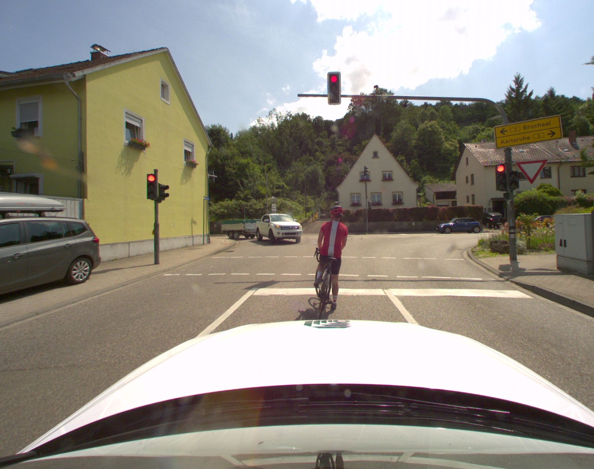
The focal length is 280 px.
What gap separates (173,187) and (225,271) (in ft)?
26.3

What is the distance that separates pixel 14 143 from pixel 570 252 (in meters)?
17.8

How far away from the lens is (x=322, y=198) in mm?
56039

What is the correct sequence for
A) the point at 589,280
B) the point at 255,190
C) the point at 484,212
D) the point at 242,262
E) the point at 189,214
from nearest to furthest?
the point at 589,280, the point at 242,262, the point at 189,214, the point at 484,212, the point at 255,190

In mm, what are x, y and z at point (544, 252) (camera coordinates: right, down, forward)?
(8943, 647, 9358)

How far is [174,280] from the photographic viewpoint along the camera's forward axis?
25.5 feet

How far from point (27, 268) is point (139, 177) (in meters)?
6.91

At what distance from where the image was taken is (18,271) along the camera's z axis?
5982mm

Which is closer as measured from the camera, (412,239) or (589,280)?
(589,280)

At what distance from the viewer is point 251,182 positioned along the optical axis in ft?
125

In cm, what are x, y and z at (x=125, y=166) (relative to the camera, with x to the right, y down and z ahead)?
(-669, -268, 1158)

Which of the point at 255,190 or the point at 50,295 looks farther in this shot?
the point at 255,190

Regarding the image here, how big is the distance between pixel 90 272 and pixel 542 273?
11.2 metres

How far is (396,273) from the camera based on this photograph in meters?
7.24

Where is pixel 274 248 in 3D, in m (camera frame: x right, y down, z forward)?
(-1.04, 0.67, 14.19)

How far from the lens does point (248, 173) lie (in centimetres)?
4311

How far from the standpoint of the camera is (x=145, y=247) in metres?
12.7

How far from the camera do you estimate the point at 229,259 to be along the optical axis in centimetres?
1106

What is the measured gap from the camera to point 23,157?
10769 mm

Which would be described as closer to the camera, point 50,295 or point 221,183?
point 50,295

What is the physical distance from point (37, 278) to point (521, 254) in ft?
44.9

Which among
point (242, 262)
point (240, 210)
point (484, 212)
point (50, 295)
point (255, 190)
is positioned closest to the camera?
point (50, 295)

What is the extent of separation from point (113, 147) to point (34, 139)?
242 cm
